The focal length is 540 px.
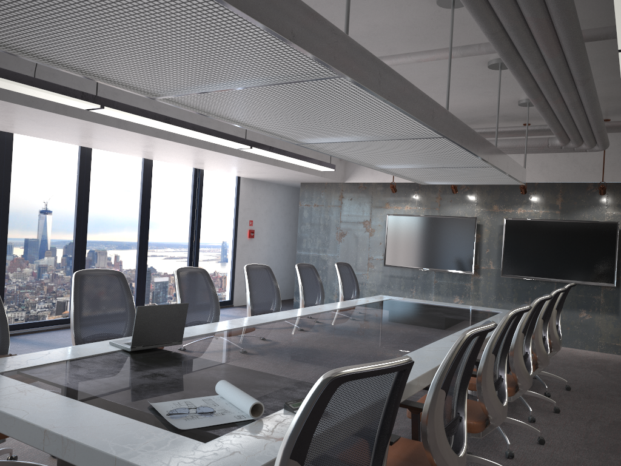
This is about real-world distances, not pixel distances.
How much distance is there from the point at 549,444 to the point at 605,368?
11.2 ft

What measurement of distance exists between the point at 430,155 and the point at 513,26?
1918mm

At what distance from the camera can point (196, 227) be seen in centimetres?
966

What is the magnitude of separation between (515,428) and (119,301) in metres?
3.35

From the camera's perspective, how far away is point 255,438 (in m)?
1.99

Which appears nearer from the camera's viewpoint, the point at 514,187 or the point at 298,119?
the point at 298,119

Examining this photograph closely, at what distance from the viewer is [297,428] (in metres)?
1.49

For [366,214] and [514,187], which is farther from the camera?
[366,214]

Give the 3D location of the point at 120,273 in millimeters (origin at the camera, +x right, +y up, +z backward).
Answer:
(-1448, -307, -4096)

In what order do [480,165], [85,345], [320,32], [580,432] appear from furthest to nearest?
[480,165]
[580,432]
[85,345]
[320,32]

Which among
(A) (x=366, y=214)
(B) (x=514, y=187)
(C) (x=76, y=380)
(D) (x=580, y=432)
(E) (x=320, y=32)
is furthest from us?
(A) (x=366, y=214)

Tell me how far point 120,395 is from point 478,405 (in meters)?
2.28

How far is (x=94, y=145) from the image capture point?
724cm

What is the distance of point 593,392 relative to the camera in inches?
227

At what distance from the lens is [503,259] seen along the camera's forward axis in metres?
8.67

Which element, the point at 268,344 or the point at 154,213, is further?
the point at 154,213

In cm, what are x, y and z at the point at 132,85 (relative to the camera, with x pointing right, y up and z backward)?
(-103, 85, -312)

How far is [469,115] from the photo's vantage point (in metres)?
7.75

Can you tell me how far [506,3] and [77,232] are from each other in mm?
6591

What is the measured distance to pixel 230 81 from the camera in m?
2.89

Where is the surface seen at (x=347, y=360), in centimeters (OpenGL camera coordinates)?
(23, -79, -333)

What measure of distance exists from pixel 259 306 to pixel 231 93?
111 inches

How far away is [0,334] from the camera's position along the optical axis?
10.4 ft
